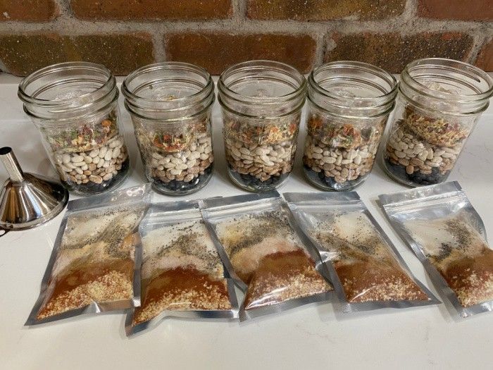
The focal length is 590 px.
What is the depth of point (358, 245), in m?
0.56
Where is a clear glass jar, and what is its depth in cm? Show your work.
Location: (78, 124)
Endpoints: (54, 65), (106, 190)
Size in the image = √((106 - 54)² + (190 - 65)²) = 135 px
Actual size ≈ 13.5 cm
Distance = focal length · actual size / size in the image = 590 · 13.5 / 135 = 59.0 cm
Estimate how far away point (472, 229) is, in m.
0.57
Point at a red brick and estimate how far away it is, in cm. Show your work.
Location: (239, 48)
Endpoints: (166, 48), (314, 50)
Size in the image = √((314 - 166)² + (50 - 48)²) = 148 px
Actual size ≈ 16.6 cm
Distance = focal length · actual size / size in the image = 590 · 16.6 / 148 = 66.2 cm
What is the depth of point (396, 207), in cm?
60.2
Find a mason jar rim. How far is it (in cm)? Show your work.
Location: (78, 117)
Endpoints: (28, 115), (117, 103)
Size in the image = √((117 - 28)² + (115 - 103)²) = 90 px
Actual size ≈ 8.7 cm
Distance = focal length · actual size / size in the image = 590 · 8.7 / 90 = 57.0 cm
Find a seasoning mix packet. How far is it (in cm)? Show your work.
Location: (356, 252)
Endpoints: (301, 193), (406, 306)
Size in the image = √((406 - 301)² + (306 - 193)²) = 154 px
Actual size ≈ 14.5 cm
Distance = focal length · actual size / size in the image = 590 · 14.5 / 154 = 55.6 cm
